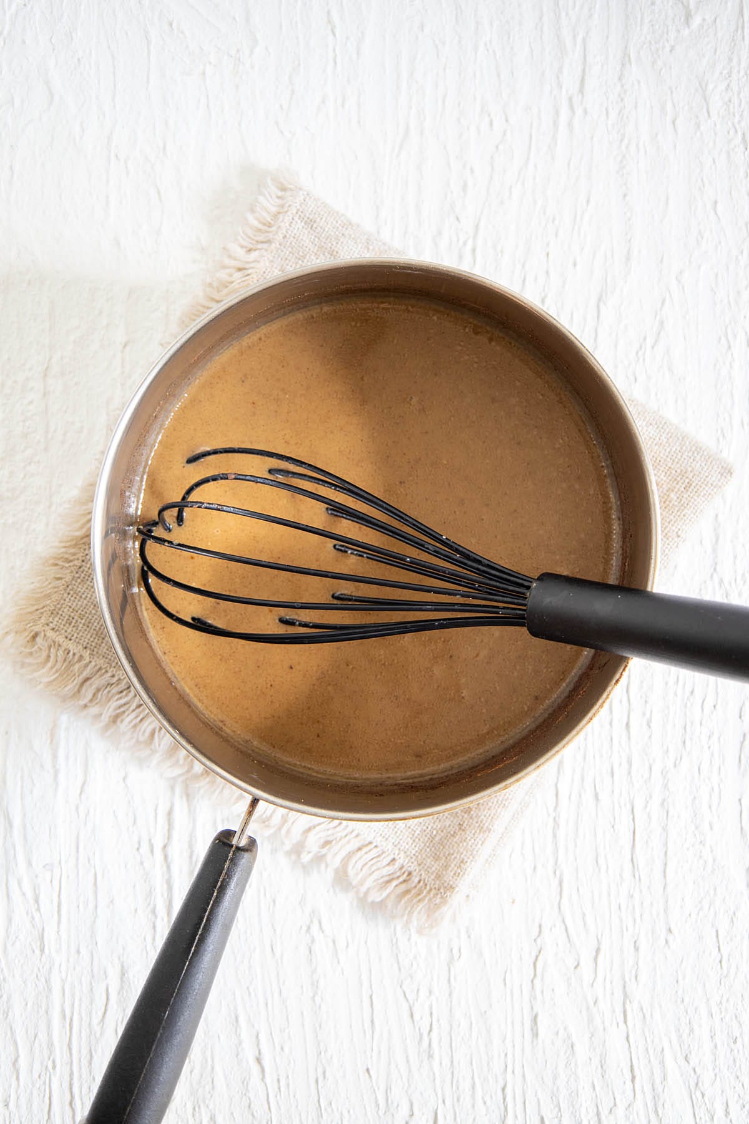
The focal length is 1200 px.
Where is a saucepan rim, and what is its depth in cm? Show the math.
Pixel: (109, 483)
Edges: (136, 689), (581, 343)
Span in the image = √((581 - 136)² + (689 - 343)²) = 564 px
True span ≈ 17.3 cm
Depth = focal length × true span / span in the image = 1200 × 17.3 / 564 = 36.8 cm
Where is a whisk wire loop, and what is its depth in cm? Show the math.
Pixel: (410, 534)
Edges: (140, 527), (525, 598)
Span in the image = √((525 - 140)² + (598 - 527)²) = 391 px
True span ≈ 12.3 cm
Depth = focal length × true span / span in the image = 1200 × 12.3 / 391 = 37.7 cm
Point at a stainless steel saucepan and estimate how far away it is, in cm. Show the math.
Pixel: (262, 772)
Edges: (107, 1123), (464, 273)
Span in the image = √((464 - 107)² + (1123 - 273)²) = 922 px
True span ≈ 29.5 cm
Depth = focal length × true span / span in the image = 1200 × 29.5 / 922 = 38.4 cm
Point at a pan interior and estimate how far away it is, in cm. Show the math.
Pixel: (396, 771)
Edges: (338, 812), (424, 268)
Span in the image = √((424 - 338)² + (812 - 268)²) = 551 px
True span ≈ 18.3 cm
Depth = focal length × true span / span in the image = 1200 × 18.3 / 551 = 39.9 cm
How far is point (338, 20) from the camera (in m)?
0.456
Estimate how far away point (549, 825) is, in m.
0.440
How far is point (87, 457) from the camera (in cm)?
44.0
